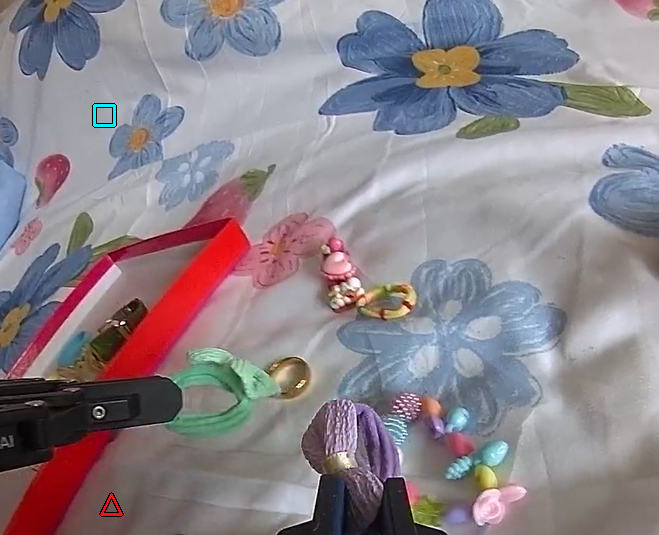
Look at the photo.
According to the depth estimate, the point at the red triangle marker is 0.197m from the camera.
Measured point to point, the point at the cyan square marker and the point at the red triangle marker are 0.628m apart.
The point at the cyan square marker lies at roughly 0.644m from the camera.
